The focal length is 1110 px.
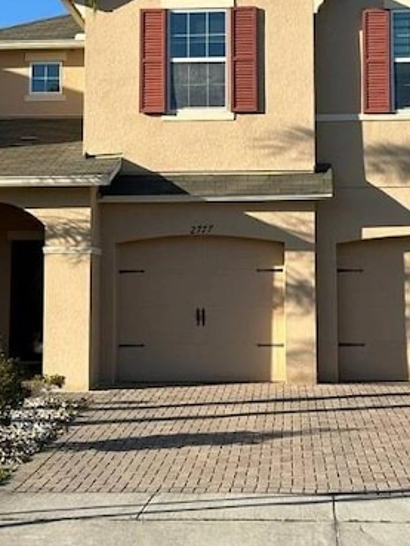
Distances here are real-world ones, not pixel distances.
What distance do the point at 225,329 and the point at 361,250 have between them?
2539mm

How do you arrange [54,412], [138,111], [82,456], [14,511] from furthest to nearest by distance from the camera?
[138,111] → [54,412] → [82,456] → [14,511]

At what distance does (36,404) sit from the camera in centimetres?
1520

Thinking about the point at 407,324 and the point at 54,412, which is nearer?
the point at 54,412

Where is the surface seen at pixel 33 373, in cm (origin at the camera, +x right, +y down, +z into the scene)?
(-280, 163, 1834)

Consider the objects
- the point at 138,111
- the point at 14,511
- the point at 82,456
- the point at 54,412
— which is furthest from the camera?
the point at 138,111

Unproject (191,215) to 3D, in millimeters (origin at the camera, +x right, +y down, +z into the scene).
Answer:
(-209, -910, 17487)

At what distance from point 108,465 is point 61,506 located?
1.80m

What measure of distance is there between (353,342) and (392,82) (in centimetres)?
424

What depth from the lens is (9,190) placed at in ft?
54.8

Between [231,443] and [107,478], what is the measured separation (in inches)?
85.6

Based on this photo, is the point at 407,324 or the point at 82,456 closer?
the point at 82,456

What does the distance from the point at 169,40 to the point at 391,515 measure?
10507 millimetres

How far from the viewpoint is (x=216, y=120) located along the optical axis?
17.7m

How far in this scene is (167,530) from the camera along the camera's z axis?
871 centimetres

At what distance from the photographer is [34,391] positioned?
16.3 meters

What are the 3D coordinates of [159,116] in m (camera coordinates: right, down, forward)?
(-0.74, -2.51, 17.70)

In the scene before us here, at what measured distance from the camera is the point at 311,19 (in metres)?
17.5

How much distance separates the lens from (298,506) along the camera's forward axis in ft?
30.9

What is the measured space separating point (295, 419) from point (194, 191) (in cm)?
447

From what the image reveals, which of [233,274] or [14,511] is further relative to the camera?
[233,274]

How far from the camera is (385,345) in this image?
17.9 meters

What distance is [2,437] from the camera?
41.3 feet
